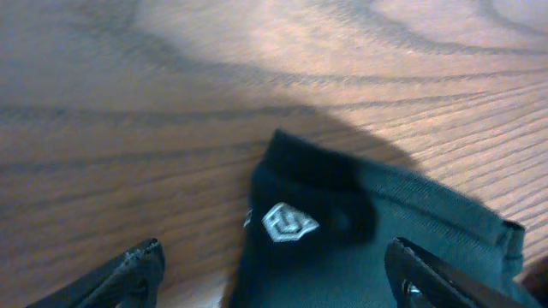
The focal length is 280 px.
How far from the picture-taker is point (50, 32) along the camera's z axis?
0.096 metres

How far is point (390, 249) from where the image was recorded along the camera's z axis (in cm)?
9.5

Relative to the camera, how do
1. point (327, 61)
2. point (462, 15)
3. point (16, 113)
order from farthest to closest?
point (462, 15) → point (327, 61) → point (16, 113)

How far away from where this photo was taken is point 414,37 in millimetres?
150

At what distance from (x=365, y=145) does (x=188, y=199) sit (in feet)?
0.270

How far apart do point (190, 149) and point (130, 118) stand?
0.079ft

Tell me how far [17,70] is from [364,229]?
14.1 cm

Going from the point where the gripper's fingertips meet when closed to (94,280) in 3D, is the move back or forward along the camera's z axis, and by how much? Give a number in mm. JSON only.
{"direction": "back", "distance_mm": 31}

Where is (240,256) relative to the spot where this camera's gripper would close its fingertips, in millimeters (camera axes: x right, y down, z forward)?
(-13, 6, 12)

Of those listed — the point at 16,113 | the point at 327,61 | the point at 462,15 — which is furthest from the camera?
the point at 462,15

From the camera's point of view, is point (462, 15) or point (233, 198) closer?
point (233, 198)

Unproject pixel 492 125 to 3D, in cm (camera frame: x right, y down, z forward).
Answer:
(12.7, -1.7, 16.1)

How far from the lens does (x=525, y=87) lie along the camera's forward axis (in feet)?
0.570

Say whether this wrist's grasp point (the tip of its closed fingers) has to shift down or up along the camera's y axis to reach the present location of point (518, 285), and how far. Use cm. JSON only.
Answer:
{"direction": "down", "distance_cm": 3.7}

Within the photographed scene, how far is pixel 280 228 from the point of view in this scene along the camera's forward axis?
11.2 cm

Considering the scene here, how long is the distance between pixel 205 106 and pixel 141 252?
57 millimetres

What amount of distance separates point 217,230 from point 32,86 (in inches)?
3.16

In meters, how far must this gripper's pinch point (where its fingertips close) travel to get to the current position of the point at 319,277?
0.032

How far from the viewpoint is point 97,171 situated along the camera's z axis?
96 mm

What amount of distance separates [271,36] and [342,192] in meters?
0.075

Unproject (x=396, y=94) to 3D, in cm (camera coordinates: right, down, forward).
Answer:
(6.1, -3.1, 14.1)

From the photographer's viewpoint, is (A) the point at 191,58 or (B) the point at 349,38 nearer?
(A) the point at 191,58

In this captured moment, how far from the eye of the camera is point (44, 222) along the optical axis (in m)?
0.090

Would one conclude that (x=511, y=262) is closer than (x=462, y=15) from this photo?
Yes

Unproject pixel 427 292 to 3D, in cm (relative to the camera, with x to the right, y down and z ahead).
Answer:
(4.0, 3.6, 7.3)

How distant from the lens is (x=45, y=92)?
0.309ft

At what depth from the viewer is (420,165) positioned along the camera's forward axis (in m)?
0.140
